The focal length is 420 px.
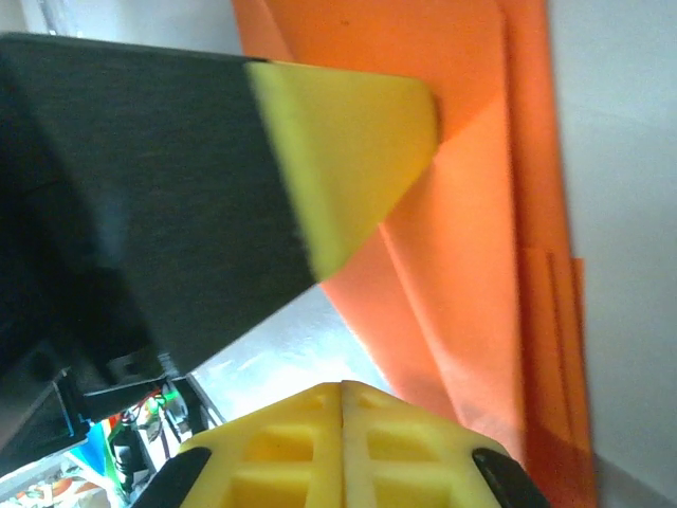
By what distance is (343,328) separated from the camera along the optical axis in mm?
135

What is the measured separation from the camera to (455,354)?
0.10 m

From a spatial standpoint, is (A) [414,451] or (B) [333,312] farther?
(B) [333,312]

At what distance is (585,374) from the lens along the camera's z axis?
76 millimetres

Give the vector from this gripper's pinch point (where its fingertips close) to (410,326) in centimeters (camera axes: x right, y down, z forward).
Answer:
(1.8, -1.5, 1.4)

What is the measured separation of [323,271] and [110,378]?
0.163ft

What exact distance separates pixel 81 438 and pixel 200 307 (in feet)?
1.15

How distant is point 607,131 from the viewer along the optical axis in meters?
0.06

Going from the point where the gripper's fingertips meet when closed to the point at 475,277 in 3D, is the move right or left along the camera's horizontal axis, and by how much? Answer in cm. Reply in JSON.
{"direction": "right", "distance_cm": 2.8}

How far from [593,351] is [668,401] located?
0.040ft

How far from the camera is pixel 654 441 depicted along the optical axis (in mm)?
70

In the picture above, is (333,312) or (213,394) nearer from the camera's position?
(333,312)

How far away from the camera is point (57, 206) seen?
0.215 ft

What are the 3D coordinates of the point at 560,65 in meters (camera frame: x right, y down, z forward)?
(0.036, -0.030, 0.065)

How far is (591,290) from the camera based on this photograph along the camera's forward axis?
7.1 cm

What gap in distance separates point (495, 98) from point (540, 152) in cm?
1.2

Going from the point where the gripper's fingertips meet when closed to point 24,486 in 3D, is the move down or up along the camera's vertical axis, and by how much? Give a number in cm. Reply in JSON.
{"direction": "down", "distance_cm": 59.3}

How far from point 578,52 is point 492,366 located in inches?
2.41

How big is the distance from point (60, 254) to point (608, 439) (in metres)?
0.10

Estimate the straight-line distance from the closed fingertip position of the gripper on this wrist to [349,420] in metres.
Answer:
0.02

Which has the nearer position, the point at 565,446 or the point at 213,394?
the point at 565,446

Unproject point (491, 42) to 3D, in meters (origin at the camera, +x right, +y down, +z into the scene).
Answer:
(0.026, -0.036, 0.070)

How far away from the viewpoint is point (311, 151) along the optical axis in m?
0.06

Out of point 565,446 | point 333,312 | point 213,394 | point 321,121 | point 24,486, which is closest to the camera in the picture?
point 321,121

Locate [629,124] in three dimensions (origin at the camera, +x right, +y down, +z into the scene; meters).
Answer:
(0.043, -0.019, 0.061)

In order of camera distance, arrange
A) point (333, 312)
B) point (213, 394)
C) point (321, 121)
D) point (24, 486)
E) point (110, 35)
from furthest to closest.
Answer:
1. point (24, 486)
2. point (213, 394)
3. point (110, 35)
4. point (333, 312)
5. point (321, 121)

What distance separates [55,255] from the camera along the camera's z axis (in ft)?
0.23
